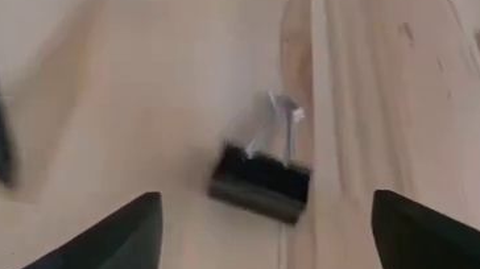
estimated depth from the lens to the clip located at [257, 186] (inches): 5.6
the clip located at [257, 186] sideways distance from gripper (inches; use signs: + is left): 0.1
